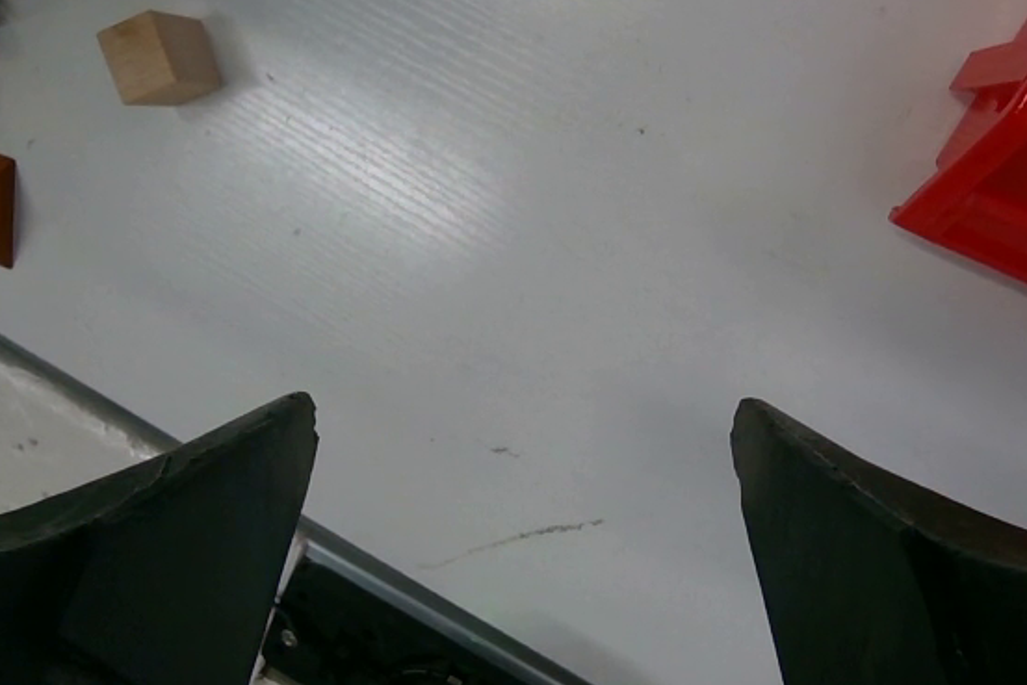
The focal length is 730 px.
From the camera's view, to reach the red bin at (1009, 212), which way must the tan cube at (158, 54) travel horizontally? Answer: right
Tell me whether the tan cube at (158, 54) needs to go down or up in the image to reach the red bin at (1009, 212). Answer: down
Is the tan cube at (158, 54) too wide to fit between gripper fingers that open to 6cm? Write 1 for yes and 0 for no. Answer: 0
